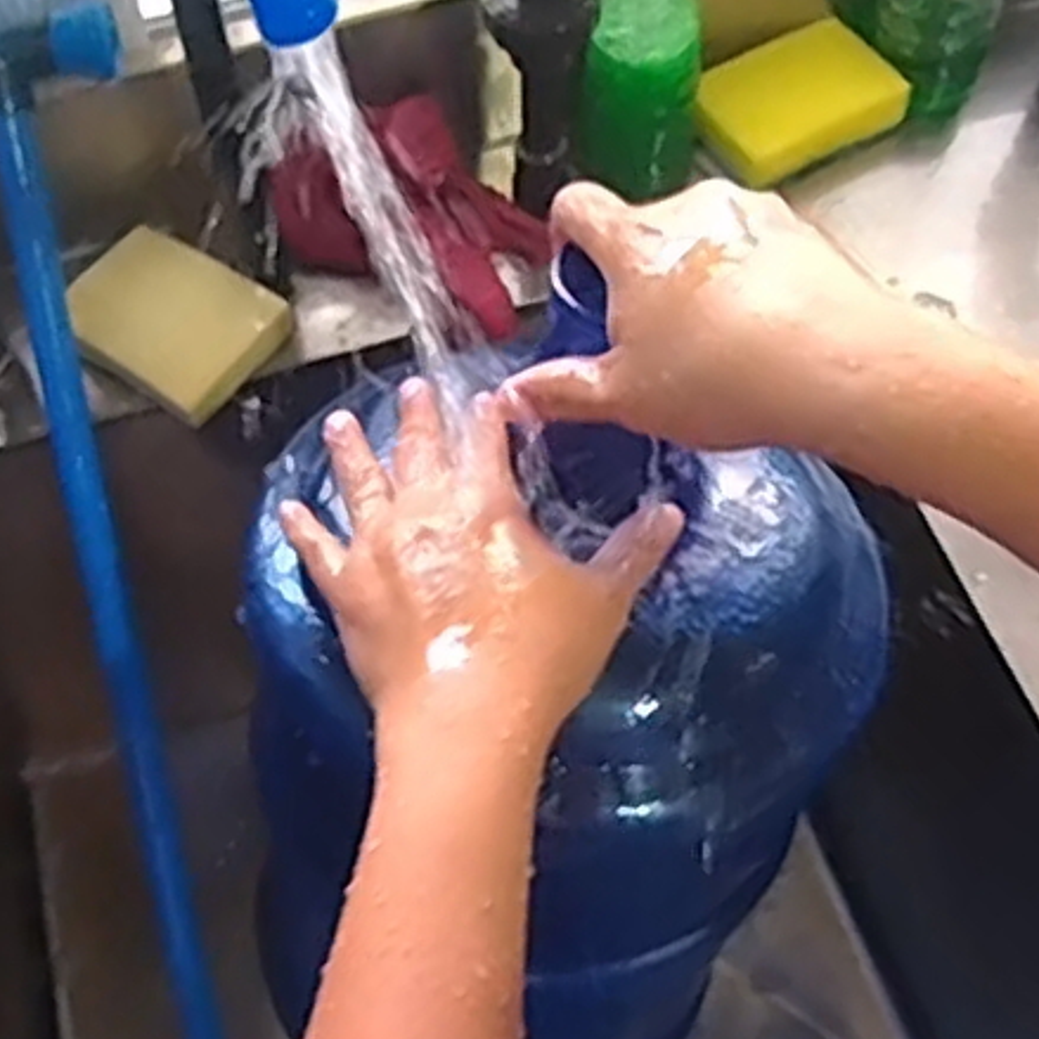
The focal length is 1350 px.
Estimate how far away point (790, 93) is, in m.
0.712
